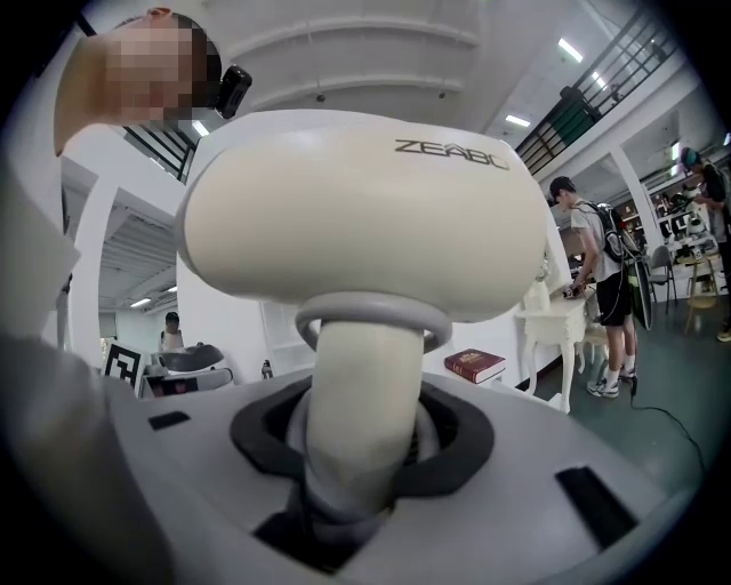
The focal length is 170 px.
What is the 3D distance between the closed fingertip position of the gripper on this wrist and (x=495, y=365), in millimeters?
679

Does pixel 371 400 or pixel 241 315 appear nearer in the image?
pixel 371 400

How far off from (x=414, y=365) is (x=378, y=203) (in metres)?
0.065

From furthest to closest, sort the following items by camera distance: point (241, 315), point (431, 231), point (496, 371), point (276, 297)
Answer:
point (241, 315) → point (496, 371) → point (276, 297) → point (431, 231)

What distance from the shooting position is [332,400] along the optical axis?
62 mm

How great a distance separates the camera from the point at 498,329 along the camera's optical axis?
112.2 cm

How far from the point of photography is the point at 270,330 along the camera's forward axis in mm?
831

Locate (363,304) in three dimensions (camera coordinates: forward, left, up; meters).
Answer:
(0.063, 0.001, -0.006)

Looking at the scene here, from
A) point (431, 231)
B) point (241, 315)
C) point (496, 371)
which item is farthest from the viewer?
point (241, 315)

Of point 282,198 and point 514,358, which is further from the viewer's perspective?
point 514,358

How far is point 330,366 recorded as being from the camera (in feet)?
0.216

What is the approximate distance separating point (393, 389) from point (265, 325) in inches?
36.24

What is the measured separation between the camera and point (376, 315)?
0.206 ft

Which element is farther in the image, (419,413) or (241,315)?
(241,315)

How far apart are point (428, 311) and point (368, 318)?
0.025m

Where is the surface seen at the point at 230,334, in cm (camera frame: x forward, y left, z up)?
(103.6, 97.4, -33.8)

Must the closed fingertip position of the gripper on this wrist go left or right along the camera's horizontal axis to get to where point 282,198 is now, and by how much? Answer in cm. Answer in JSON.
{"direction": "left", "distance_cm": 2.4}

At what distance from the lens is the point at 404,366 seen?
6.6 centimetres

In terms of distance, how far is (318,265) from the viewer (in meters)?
0.063

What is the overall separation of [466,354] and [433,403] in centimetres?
79.0

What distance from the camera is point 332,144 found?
5.4 centimetres

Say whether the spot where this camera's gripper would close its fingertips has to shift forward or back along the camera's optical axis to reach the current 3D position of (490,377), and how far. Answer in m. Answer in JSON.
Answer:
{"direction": "forward", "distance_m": 0.407}

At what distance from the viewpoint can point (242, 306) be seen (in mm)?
1052

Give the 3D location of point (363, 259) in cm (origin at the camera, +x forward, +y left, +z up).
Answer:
(6.0, 0.1, 1.0)

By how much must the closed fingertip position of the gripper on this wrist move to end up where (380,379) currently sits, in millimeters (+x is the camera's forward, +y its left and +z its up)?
(-44, -13, 17)

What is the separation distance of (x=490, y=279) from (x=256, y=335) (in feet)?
4.329

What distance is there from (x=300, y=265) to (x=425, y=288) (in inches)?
1.90
